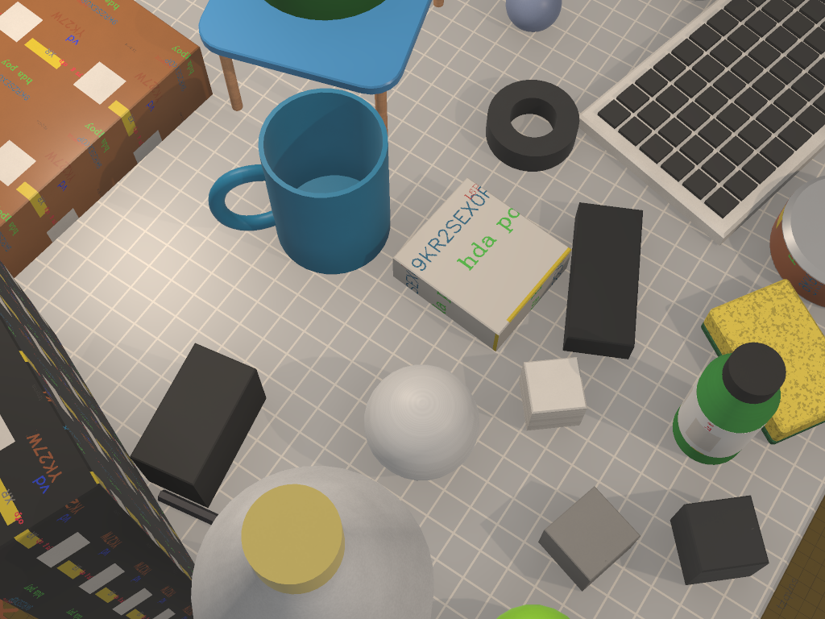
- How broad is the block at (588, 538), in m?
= 0.045
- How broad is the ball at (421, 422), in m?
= 0.065
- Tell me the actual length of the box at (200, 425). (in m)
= 0.085
